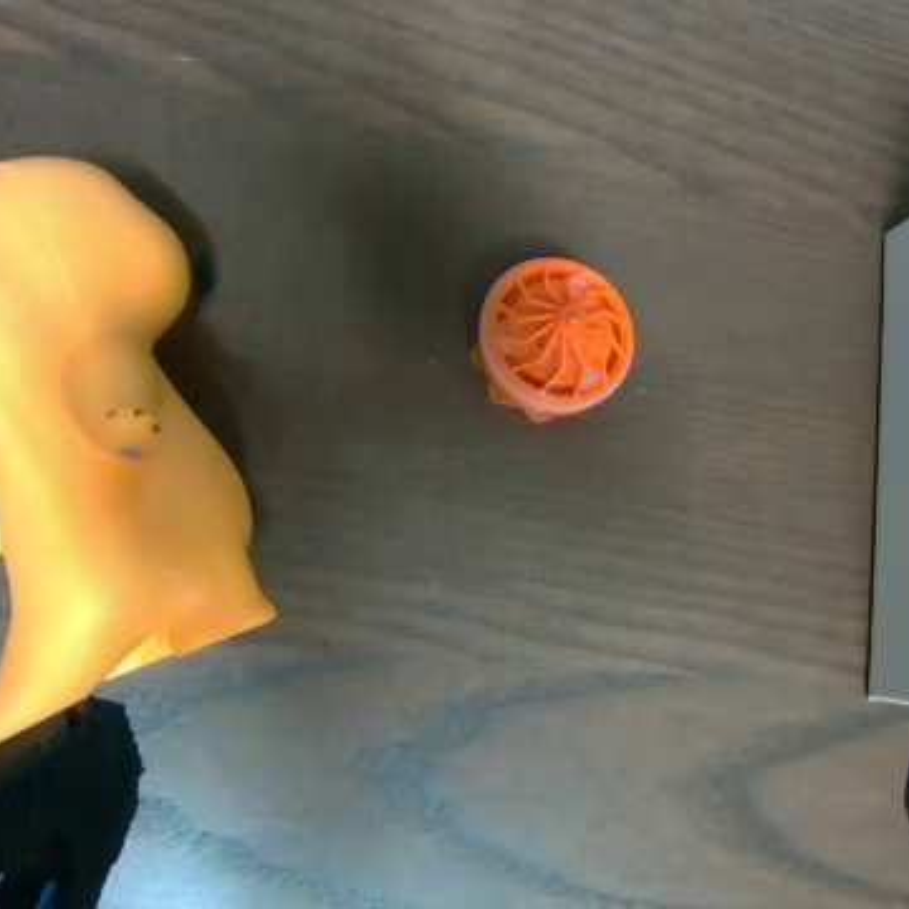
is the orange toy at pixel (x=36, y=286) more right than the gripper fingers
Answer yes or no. No.
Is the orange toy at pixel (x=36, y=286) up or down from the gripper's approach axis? Move up.
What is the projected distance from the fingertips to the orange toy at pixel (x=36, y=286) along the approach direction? 4.8 inches in the pointing direction.
